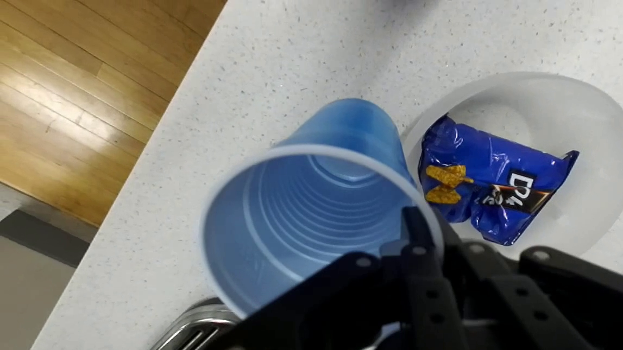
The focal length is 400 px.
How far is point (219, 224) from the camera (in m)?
0.161
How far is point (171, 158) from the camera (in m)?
0.394
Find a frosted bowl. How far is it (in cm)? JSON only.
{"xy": [608, 167], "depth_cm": 39.5}
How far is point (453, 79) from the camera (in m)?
0.364
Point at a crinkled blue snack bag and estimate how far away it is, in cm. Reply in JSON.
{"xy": [494, 173], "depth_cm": 35.7}
